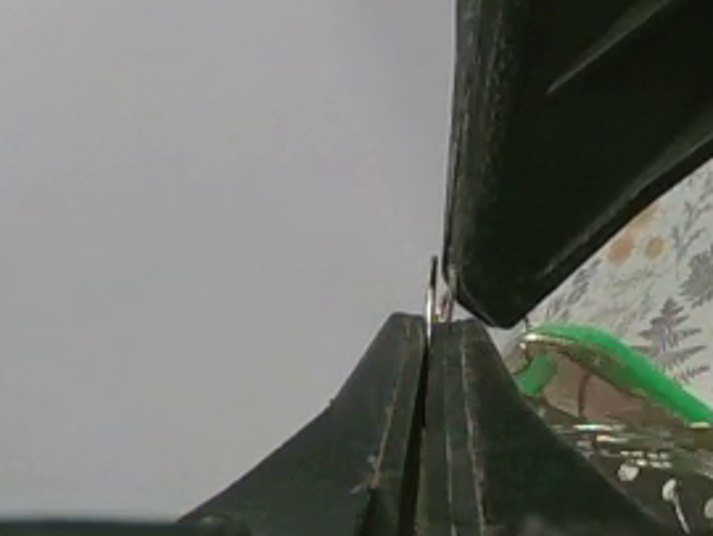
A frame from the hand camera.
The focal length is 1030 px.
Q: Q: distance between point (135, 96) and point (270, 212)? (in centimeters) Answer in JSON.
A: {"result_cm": 13.8}
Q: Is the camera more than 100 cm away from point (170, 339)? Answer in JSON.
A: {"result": false}
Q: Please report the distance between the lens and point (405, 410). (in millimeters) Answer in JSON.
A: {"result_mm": 104}
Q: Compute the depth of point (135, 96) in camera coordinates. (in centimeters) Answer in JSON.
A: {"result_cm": 77.5}
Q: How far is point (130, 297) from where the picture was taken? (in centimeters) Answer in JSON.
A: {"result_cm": 79.2}
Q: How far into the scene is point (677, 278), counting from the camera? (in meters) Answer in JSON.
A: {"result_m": 0.781}
